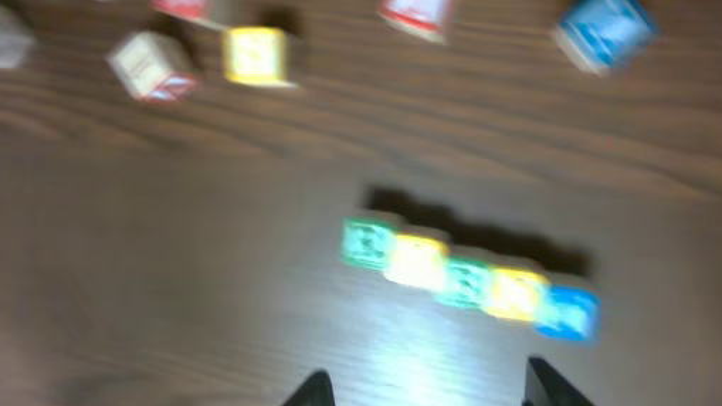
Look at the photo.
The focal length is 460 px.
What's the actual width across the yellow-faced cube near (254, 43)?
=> 3.7 cm wide.
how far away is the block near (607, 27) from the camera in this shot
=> 23.2 cm from the camera.
